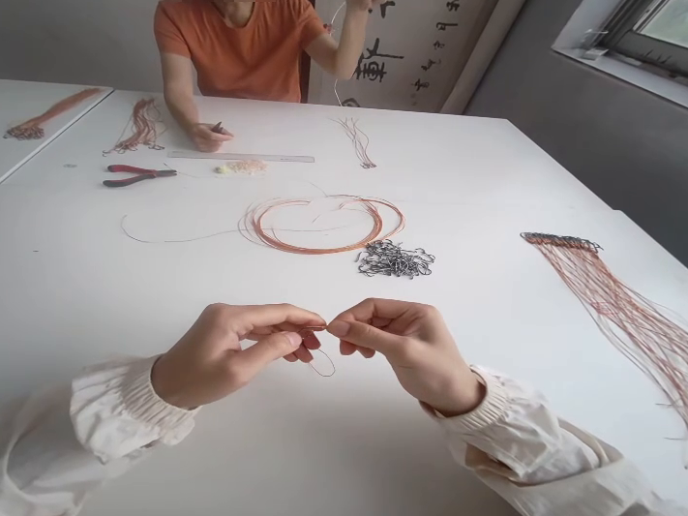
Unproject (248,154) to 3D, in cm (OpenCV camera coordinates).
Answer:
(-21.4, -30.0, 66.9)

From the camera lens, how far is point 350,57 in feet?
2.479

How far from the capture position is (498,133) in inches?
35.74

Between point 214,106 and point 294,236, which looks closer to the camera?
point 294,236

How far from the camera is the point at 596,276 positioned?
0.543 meters

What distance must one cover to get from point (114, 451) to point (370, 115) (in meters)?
1.052

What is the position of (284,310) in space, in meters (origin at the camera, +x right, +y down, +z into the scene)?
(-0.045, 0.052, 0.220)

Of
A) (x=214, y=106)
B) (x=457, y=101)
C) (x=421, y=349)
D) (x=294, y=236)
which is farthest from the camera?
(x=457, y=101)

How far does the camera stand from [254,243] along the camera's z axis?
47.1 centimetres

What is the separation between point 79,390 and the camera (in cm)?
17.8

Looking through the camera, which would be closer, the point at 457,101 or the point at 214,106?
the point at 214,106

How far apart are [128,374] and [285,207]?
413 millimetres

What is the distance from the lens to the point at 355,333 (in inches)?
8.80

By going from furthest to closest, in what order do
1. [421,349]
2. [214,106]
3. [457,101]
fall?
1. [457,101]
2. [214,106]
3. [421,349]

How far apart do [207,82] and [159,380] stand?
1044mm

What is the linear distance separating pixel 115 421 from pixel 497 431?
25.0 centimetres

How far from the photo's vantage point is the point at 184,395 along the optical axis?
181 millimetres

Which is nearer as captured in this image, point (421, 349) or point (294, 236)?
point (421, 349)

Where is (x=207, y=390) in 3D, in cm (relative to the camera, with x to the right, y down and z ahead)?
(-8.5, 10.9, 18.0)

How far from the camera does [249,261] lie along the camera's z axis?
0.444 metres

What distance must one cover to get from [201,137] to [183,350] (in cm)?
60.2

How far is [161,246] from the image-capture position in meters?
0.446

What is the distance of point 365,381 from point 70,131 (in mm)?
882
